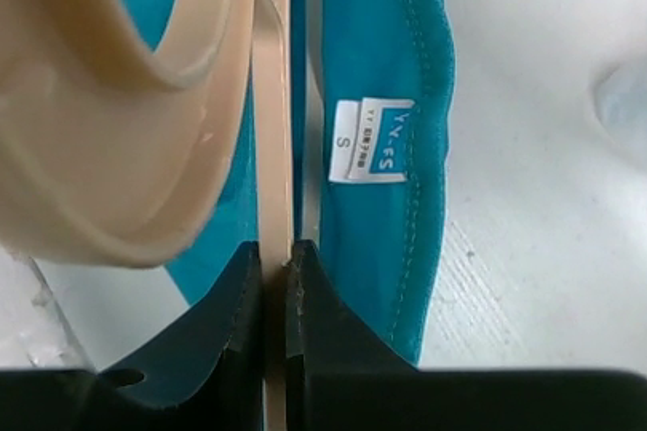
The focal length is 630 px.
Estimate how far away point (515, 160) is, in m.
0.415
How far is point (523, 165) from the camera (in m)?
0.415
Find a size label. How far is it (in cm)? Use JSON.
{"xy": [373, 125], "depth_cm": 20.2}
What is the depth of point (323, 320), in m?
0.095
